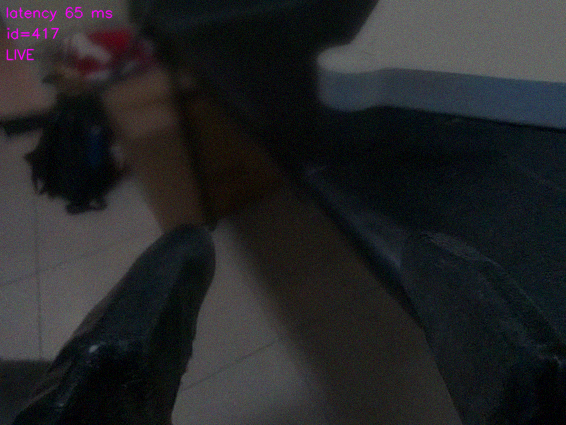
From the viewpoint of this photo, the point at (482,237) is 0.17 m away.
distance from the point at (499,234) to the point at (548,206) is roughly 0.04 m
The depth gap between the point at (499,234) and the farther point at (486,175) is 0.03 m.
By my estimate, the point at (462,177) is 0.21 m from the camera.
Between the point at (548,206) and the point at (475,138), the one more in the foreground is the point at (548,206).
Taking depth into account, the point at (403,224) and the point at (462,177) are 0.06 m apart.
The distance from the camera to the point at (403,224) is 0.18 m.
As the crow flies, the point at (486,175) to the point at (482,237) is 0.05 m.
